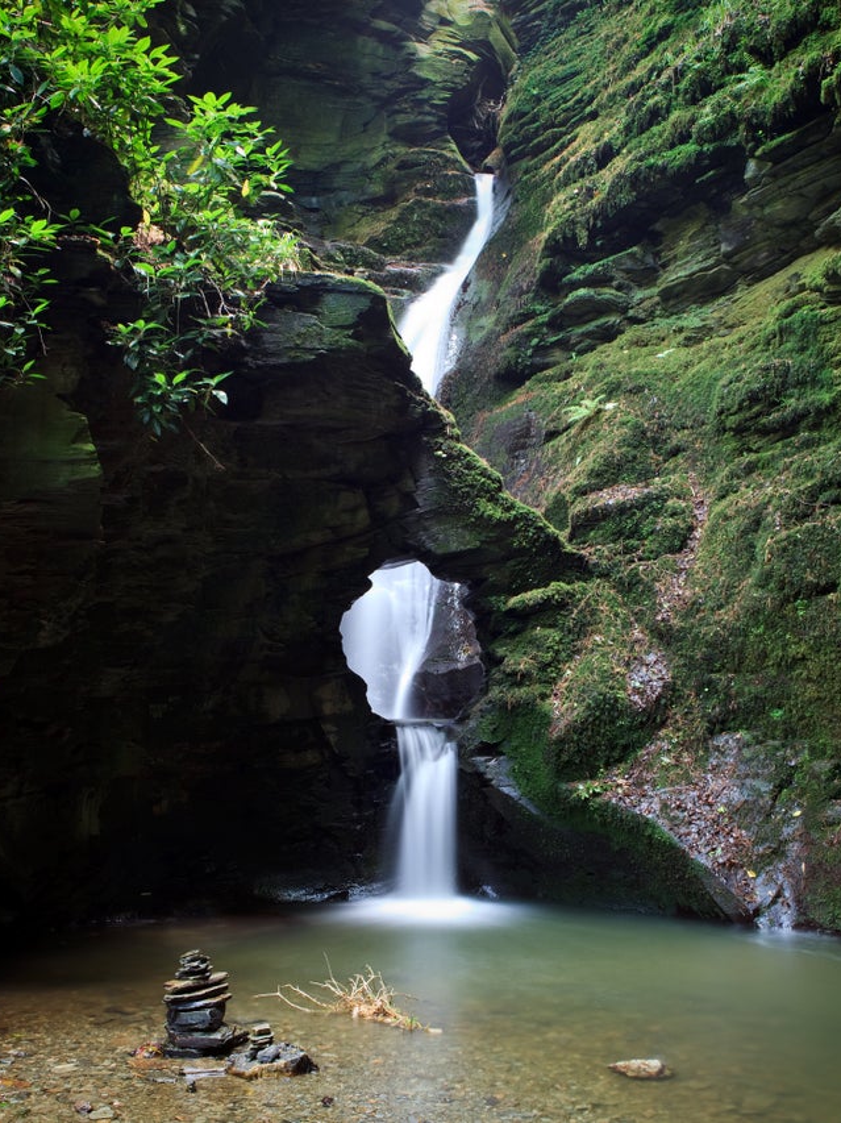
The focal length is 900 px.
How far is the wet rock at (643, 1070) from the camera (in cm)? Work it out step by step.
Opposite edges: (608, 1069), (670, 1069)
Actual span ≈ 33.8 cm
Span in pixels = 670 − 608 = 62 px
Distance from the camera = focal length × actual span / span in pixels = 900 × 33.8 / 62 = 490.6 cm
